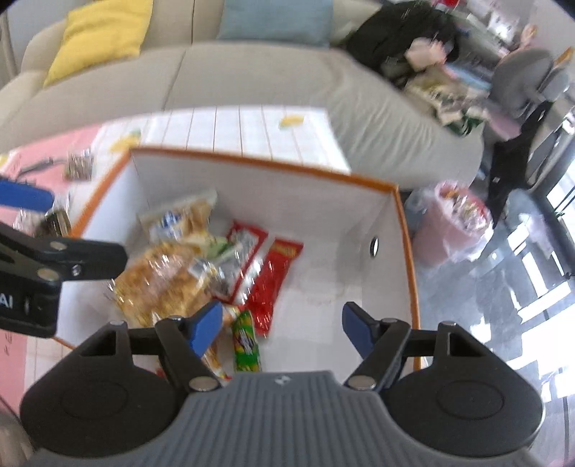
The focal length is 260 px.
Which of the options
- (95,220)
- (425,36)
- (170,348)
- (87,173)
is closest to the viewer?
(170,348)

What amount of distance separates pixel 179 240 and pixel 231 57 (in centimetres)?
73.5

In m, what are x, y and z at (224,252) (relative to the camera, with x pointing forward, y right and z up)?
(0.280, -0.062, -0.011)

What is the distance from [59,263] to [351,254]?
1.044ft

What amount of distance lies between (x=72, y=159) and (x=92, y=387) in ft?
1.598

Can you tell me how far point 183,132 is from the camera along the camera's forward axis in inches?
18.18

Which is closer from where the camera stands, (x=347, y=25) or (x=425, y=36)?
(x=425, y=36)

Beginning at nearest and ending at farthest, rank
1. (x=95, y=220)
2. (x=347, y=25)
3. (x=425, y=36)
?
(x=95, y=220)
(x=425, y=36)
(x=347, y=25)

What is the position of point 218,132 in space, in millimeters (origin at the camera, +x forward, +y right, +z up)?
(470, -123, 206)

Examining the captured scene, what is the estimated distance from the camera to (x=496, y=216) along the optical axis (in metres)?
0.959

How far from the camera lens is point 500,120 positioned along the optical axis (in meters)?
0.760

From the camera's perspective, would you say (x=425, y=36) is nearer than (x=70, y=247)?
No

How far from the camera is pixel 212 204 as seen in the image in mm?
298

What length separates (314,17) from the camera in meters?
0.791

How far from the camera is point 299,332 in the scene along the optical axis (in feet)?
0.922

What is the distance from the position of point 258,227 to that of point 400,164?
1.918 feet

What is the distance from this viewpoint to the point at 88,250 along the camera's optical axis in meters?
0.096

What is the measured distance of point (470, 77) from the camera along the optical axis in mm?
648

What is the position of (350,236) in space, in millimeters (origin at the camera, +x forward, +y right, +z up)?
(338, 86, 6)

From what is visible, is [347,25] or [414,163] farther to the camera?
[347,25]

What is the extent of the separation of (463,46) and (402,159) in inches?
25.13

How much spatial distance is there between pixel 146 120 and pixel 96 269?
515 millimetres

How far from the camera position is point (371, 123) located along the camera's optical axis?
64.8cm
